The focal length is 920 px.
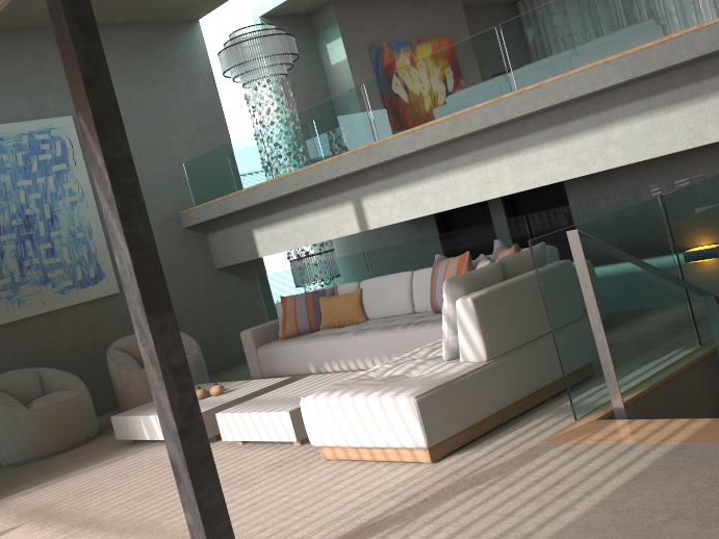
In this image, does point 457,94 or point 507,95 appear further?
point 457,94

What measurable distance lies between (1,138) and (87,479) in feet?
14.8

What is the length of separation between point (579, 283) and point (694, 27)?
209 cm

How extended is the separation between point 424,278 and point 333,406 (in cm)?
302

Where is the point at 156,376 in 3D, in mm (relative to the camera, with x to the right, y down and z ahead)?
(-785, 411, 3591)

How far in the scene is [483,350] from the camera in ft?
16.7

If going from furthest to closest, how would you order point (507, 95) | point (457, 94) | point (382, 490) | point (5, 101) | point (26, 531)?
point (5, 101) → point (457, 94) → point (507, 95) → point (26, 531) → point (382, 490)

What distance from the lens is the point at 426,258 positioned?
9287 millimetres

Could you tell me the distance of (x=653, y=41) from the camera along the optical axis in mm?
6099

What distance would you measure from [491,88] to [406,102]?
0.99 meters

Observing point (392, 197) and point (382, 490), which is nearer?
point (382, 490)

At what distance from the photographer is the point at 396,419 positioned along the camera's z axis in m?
4.80

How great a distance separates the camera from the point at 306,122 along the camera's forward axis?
9.25 metres

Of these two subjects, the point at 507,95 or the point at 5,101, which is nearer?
the point at 507,95

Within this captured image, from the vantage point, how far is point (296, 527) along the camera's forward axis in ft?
14.3

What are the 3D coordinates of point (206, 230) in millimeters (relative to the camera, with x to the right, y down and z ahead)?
(-1859, -477, 11204)

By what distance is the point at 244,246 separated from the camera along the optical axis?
10694 mm

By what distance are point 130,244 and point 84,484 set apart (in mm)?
3664

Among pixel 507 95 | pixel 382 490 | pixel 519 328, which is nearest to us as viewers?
pixel 382 490

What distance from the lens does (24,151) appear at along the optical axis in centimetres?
988

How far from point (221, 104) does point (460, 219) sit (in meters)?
3.45

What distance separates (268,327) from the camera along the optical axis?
8.95m

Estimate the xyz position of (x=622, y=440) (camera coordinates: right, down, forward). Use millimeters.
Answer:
(1227, 796, 4305)
